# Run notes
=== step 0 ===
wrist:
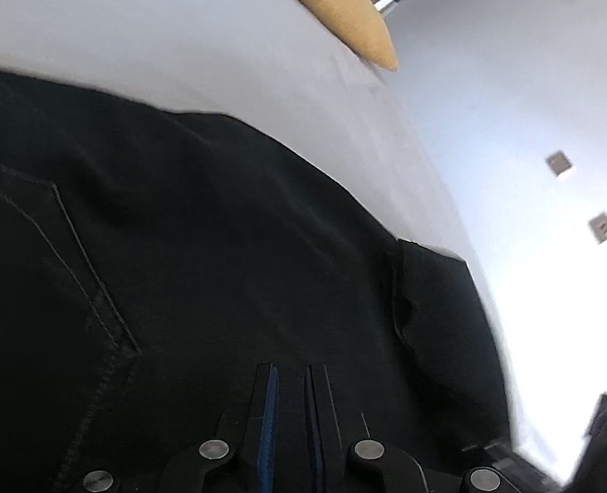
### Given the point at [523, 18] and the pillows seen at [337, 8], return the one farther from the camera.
the point at [523, 18]

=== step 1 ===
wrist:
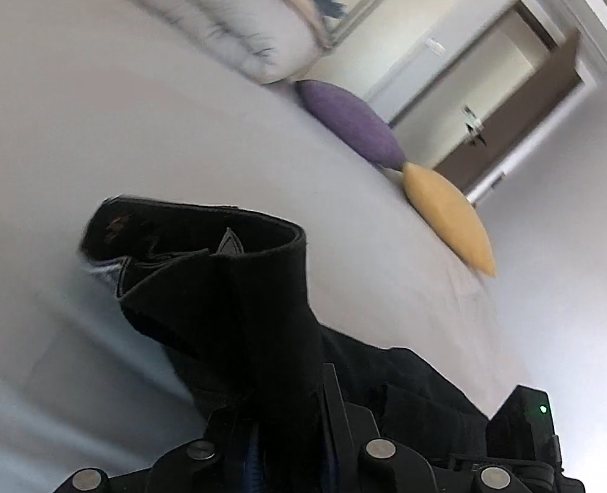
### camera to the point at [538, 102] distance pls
about 8.2ft

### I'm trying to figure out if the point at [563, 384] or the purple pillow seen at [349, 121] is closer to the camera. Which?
the purple pillow seen at [349, 121]

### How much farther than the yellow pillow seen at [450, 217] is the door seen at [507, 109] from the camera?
about 4.3ft

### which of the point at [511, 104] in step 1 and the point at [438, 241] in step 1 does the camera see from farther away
the point at [511, 104] in step 1

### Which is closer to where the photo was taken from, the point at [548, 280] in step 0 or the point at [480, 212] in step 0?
the point at [548, 280] in step 0

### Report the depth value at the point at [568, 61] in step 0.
about 4.6ft

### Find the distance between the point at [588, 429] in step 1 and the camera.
about 3.7ft

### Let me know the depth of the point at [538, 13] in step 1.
about 7.9ft

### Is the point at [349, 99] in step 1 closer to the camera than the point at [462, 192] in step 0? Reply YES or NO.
YES

